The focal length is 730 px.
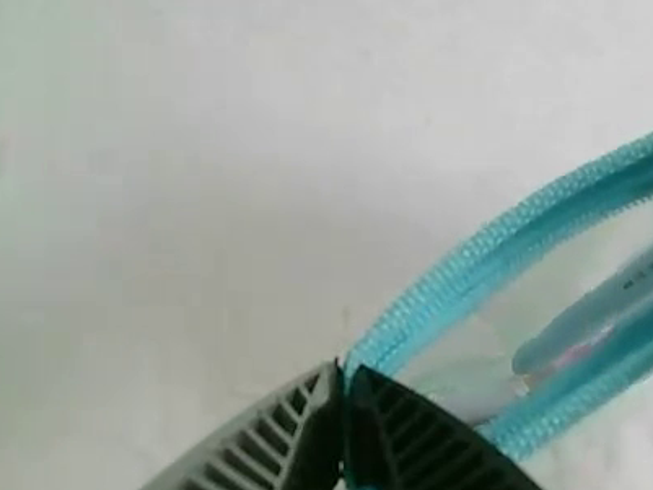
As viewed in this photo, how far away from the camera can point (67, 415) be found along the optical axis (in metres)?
0.330

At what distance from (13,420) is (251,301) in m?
0.112

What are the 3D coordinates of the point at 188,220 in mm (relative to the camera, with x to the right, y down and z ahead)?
(-66, -12, 356)

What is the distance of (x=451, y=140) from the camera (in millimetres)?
358

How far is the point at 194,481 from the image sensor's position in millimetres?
101

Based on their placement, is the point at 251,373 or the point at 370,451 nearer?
the point at 370,451

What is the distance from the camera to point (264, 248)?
0.348 m

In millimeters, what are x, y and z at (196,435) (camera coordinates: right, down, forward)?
(-55, 81, 321)

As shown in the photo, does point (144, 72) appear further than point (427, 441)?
Yes

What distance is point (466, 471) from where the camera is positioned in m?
0.099

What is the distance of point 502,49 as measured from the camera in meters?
0.373

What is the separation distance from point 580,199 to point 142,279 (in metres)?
0.251

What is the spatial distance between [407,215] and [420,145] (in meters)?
0.038

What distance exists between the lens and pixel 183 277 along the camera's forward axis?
346mm

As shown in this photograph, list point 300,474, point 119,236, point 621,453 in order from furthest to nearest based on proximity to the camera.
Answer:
point 119,236, point 621,453, point 300,474

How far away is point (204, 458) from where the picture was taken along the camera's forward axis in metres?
0.106

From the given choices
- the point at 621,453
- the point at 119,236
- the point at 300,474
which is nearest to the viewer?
the point at 300,474

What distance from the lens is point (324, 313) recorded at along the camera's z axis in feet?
1.097

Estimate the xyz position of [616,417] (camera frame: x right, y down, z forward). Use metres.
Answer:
(0.125, 0.074, 0.311)

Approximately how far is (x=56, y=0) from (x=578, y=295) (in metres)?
0.312

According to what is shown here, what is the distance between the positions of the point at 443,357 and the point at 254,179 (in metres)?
0.124

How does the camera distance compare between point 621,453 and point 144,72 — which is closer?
point 621,453
